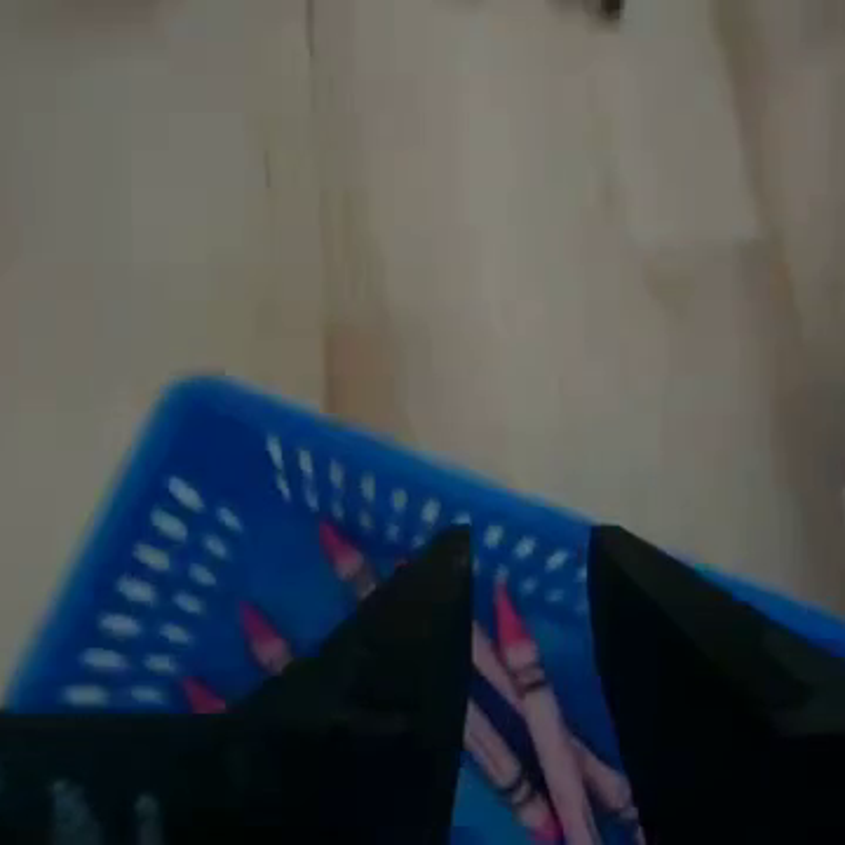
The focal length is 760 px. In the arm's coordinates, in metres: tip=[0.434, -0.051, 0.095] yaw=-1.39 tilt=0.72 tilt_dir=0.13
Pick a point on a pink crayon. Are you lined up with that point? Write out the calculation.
Pink crayon: at (519, 649)
Spot straight below the gripper: (502, 625)
Gap right in the image ≈ 0.004 m
Gap up in the image ≈ -0.006 m
Image right, in the arm's axes = (cos(yaw), sin(yaw)) = (cos(-1.39), sin(-1.39)) = (0.180, -0.984)
Image up, in the arm's axes = (-sin(yaw), cos(yaw)) = (0.984, 0.180)
Move = gap right × image right + gap up × image up = 0.004 × (0.180, -0.984) + (-0.006) × (0.984, 0.180) = (-0.005, -0.005) m
Goal = tip + move = (0.434, -0.051) + (-0.005, -0.005) = (0.429, -0.056) m
Distance to move = √((-0.005)² + (-0.005)²) = 0.007 m
Lined up (within 0.02 m)? 0.007 < 0.02, so yes
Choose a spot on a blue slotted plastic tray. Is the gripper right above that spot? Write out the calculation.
Blue slotted plastic tray: at (247, 468)
Spot straight below the gripper: (502, 625)
Gap right in the image ≈ -0.058 m
Gap up in the image ≈ 0.030 m
Image right, in the arm's axes = (cos(yaw), sin(yaw)) = (cos(-1.39), sin(-1.39)) = (0.180, -0.984)
Image up, in the arm's axes = (-sin(yaw), cos(yaw)) = (0.984, 0.180)
Move = gap right × image right + gap up × image up = -0.058 × (0.180, -0.984) + 0.030 × (0.984, 0.180) = (0.019, 0.062) m
Goal = tip + move = (0.434, -0.051) + (0.019, 0.062) = (0.453, 0.011) m
Distance to move = √(0.019² + 0.062²) = 0.065 m
Lined up (within 0.02 m)? 0.065 ≥ 0.02, so no
